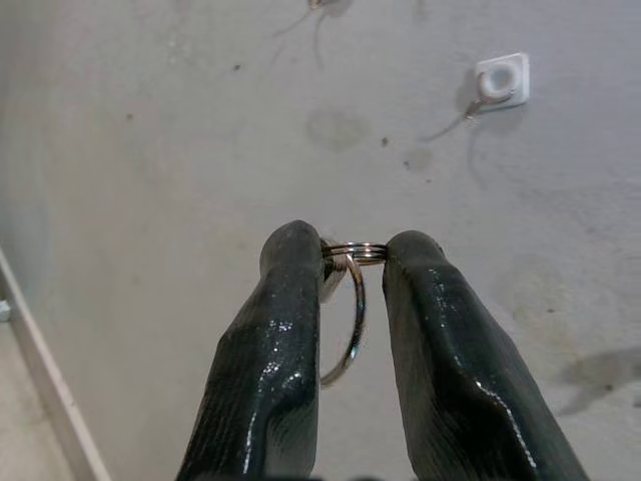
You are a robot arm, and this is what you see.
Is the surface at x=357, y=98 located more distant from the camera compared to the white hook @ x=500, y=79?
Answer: yes
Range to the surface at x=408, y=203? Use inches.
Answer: 15 inches
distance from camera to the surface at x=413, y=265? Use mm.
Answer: 79 millimetres
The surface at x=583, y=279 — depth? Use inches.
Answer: 12 inches
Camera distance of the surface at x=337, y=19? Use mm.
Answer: 430 millimetres
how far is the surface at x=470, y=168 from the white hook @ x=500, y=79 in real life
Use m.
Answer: 0.08 metres
